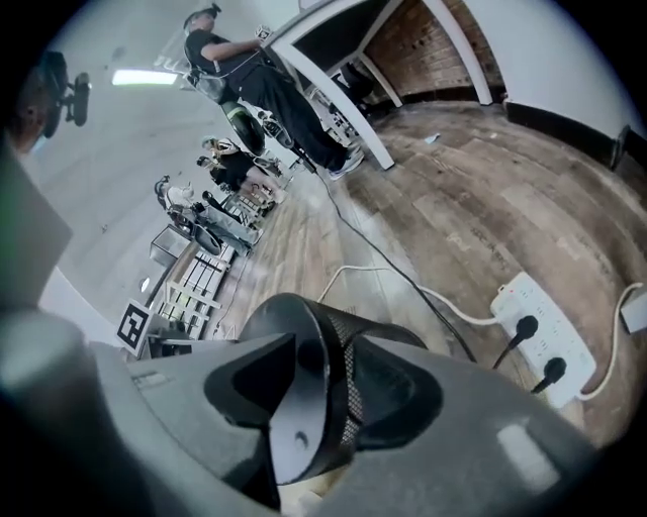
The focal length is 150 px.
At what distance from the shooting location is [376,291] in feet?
1.283

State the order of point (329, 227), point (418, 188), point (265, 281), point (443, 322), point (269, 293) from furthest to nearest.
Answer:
point (265, 281) > point (269, 293) > point (329, 227) > point (418, 188) > point (443, 322)

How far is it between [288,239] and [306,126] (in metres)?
0.766

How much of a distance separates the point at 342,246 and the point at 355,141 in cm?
143.0

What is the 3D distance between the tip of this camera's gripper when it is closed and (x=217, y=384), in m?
0.074

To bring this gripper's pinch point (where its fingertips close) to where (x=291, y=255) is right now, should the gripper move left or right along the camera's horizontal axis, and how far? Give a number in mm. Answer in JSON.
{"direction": "left", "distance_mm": 196}

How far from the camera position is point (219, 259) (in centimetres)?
277.9

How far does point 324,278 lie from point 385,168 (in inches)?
24.13

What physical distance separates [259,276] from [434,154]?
1.333 m

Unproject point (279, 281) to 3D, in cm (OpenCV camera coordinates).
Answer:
(-26.0, 13.3, 84.2)

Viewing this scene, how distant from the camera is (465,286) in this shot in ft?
0.788

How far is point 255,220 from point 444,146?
3326 millimetres

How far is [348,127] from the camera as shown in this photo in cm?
172.7

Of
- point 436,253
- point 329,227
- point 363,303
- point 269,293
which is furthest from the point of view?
point 269,293

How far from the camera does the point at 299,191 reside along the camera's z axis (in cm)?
178.2

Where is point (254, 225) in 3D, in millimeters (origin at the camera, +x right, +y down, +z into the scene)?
(-1508, -688, 3027)

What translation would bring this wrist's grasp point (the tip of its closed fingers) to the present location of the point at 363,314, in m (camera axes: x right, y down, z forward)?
(0.108, 0.097, 0.274)

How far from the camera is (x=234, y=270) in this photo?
2.278 meters

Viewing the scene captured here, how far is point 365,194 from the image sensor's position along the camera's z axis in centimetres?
68.1

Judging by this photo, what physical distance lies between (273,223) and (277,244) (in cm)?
74.8

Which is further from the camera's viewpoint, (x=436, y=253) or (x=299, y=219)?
(x=299, y=219)

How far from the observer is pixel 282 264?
0.943m

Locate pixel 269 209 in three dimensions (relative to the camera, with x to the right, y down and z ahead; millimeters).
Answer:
(-1109, -966, 2850)

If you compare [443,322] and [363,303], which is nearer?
[443,322]

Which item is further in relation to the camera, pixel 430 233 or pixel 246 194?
pixel 246 194

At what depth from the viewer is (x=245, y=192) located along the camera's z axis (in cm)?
251.6

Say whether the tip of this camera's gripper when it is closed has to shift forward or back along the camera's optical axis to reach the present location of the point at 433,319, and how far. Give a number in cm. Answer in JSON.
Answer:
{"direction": "forward", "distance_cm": 15.0}
